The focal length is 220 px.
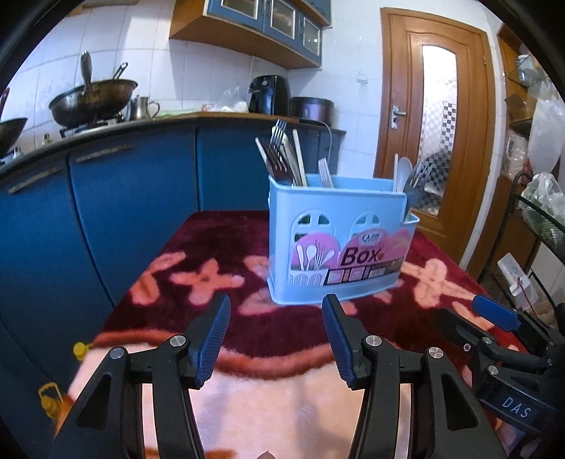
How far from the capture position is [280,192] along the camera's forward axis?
7.64 inches

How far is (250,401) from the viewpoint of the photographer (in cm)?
13.7

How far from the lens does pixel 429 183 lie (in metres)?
1.233

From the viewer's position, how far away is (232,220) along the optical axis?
458 mm

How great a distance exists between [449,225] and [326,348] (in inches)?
63.10

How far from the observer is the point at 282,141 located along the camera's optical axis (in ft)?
0.727

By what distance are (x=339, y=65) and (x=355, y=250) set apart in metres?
1.704

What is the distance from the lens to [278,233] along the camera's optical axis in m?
0.216

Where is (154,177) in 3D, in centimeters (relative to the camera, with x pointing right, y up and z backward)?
(-33.3, 17.5, -50.5)

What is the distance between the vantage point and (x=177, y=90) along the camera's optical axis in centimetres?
84.1

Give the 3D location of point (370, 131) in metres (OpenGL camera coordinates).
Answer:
(0.670, 0.793, -1.327)

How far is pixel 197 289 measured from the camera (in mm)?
264

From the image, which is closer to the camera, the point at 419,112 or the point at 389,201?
the point at 389,201

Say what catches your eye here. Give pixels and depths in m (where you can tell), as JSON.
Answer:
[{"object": "light blue utensil box", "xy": [339, 244], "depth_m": 0.220}, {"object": "wooden door", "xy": [434, 117], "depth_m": 1.007}, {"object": "black wire rack", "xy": [530, 226]}]

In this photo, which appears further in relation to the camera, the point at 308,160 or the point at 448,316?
the point at 308,160

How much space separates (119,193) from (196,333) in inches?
20.86

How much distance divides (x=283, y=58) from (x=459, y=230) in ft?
5.780

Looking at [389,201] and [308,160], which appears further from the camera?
[308,160]
